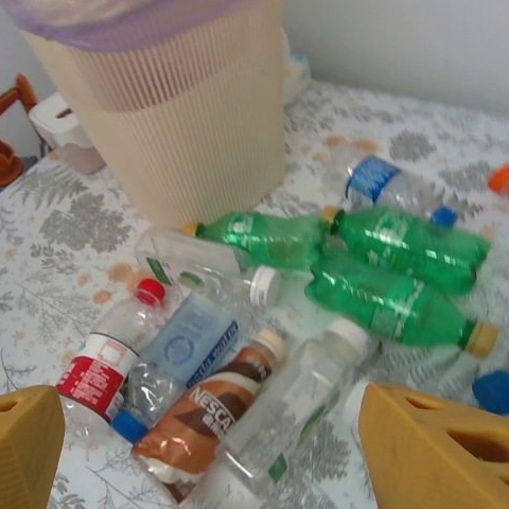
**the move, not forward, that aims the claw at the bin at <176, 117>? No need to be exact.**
Adjust 31 mm to the left and 14 mm up.

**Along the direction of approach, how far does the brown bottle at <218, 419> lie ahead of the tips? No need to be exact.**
I'd say 173 mm.

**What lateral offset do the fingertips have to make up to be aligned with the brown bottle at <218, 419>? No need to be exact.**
Approximately 7 mm to the right.

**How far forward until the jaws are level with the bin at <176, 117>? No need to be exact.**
Looks like 336 mm.

